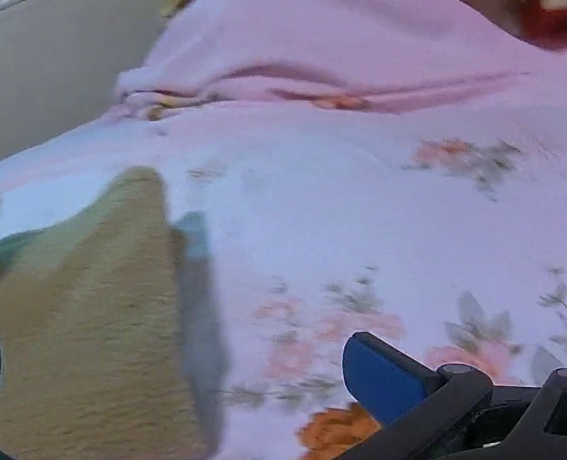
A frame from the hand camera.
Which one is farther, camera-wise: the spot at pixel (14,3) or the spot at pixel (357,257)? spot at pixel (14,3)
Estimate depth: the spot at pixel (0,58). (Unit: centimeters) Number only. 155.7
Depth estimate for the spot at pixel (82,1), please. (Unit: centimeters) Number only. 158.9
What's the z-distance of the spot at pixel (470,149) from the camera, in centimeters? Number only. 47.6
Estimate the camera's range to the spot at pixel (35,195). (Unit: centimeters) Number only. 71.4
